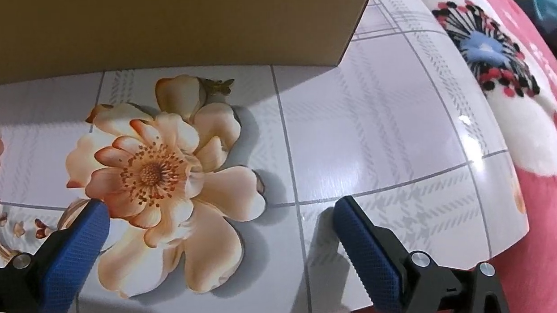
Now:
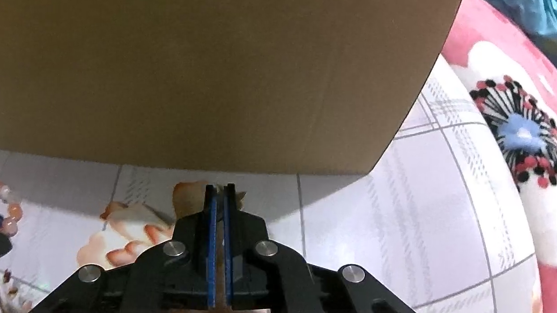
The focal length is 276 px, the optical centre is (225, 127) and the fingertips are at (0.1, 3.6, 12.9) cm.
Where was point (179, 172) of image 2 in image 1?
[159, 70]
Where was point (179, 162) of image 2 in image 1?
[159, 59]
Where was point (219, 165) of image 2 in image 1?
[195, 61]
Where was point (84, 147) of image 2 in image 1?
[65, 59]
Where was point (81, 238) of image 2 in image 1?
[69, 145]
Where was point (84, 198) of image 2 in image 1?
[69, 108]
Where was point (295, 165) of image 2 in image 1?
[267, 56]
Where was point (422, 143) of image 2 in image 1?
[385, 43]
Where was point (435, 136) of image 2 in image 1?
[398, 38]
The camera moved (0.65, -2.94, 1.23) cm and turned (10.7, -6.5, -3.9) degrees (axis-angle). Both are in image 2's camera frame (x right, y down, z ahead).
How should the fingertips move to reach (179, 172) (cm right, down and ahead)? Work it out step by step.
In image 1: (159, 70)
Lens distortion: small
Corrected for the turn = (159, 70) rotated by (-10.7, 6.5, 3.9) degrees = (195, 120)
Shift in y = 120 - 172 = -52 px
Pixels from centre = 120 - 127 = -7 px
Depth = (focal length * move down - pixels from centre * move ahead) / shift = (276 * (-2.94) - (-7) * 1.23) / (-52) = (-811.44 - (-8.61)) / (-52) = -802.83 / (-52) = 15.4 cm
Right of the camera = (x - centre x) * depth / focal length = (179 - 225) * 15.4 / 276 = -2.6 cm
Down from the camera = (y - centre y) * depth / focal length = (172 - 127) * 15.4 / 276 = 2.5 cm
From the fingertips = (right, down, depth) - fingertips = (-2.6, 2.5, 15.4) - (0.1, 3.6, 12.9) = (-2.7, -1.1, 2.5) cm
Would the fingertips close on that exact spot? no
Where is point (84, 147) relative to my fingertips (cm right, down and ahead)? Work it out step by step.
In image 1: (65, 59)
Lens distortion: too large to triangulate
Estimated depth ~ 13.9 cm
Right of the camera ~ -7.8 cm
Down from the camera ~ 1.1 cm
From the fingertips = (right, down, depth) - fingertips = (-7.8, 1.1, 13.9) - (0.1, 3.6, 12.9) = (-7.9, -2.5, 1.0) cm
Would the fingertips close on that exact spot? no
